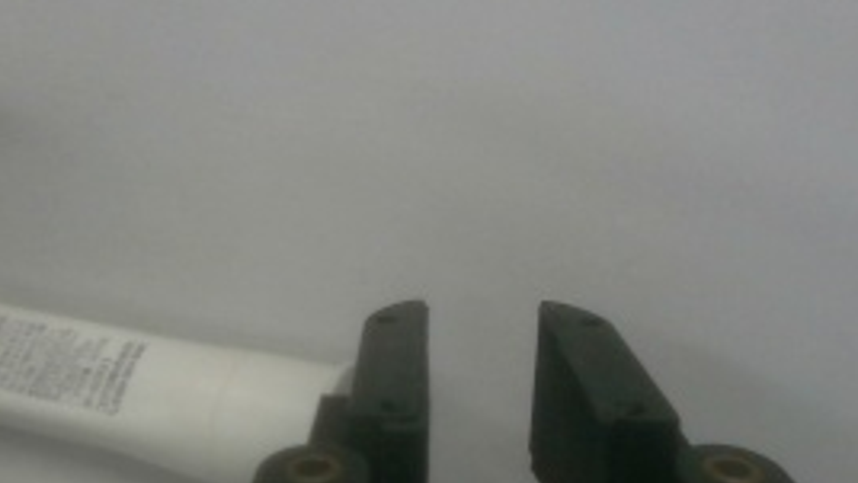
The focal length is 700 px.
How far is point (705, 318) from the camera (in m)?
0.14
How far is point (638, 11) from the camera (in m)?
0.18
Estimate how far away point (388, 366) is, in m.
0.08
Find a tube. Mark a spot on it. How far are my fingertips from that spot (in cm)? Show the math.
Where the fingertips would meet: pixel (473, 351), depth ≈ 11.2 cm
Tube: pixel (94, 385), depth ≈ 12.0 cm
Ahead = object depth - fingertip depth = 12.0 - 11.2 = 0.8 cm
Right of the fingertips ≈ -6.5 cm
Down from the fingertips ≈ 0.6 cm
Straight-line distance = √(ahead² + right² + down²) = √(0.8² + (-6.5)² + 0.6²) = 6.6 cm
